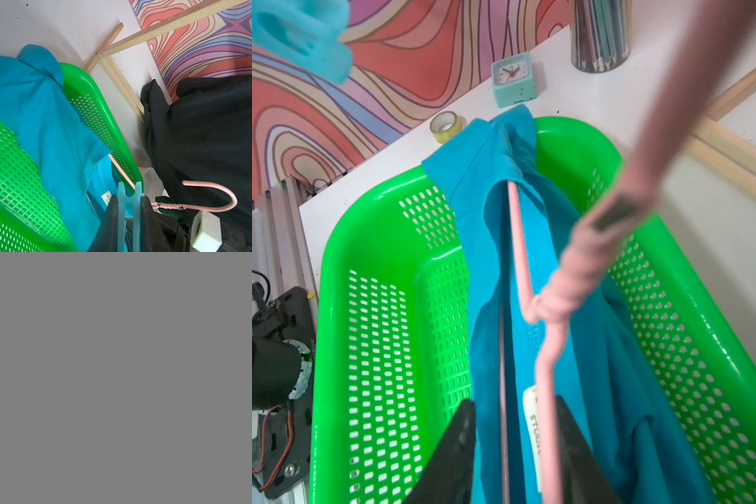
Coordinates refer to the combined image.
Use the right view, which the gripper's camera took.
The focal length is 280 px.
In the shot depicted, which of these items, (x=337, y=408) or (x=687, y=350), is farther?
(x=337, y=408)

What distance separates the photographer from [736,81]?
31.7 centimetres

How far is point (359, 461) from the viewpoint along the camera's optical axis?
7.82 inches

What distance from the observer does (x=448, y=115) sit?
1.378 ft

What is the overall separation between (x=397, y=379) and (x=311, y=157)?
1.301 feet

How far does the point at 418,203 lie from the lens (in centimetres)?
28.4

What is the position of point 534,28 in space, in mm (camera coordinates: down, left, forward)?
(-381, -57, 513)

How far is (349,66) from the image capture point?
16.50 inches

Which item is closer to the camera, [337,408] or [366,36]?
[337,408]

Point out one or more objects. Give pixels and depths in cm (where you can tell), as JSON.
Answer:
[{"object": "pink wire hanger", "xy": [519, 244]}, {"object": "small clock", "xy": [512, 83], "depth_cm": 40.0}, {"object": "tape roll", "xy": [446, 125], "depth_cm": 42.7}]

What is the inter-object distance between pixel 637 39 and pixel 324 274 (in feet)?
1.638

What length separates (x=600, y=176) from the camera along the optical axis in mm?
229

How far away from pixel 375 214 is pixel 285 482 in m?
0.249

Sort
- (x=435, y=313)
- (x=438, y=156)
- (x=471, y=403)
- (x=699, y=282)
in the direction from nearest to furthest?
1. (x=471, y=403)
2. (x=699, y=282)
3. (x=438, y=156)
4. (x=435, y=313)

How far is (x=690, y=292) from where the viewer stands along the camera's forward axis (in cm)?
16.6

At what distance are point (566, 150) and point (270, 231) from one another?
0.443 m

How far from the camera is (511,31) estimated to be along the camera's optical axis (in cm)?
49.7

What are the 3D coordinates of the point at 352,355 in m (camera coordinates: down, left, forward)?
(0.076, 0.120, 0.228)
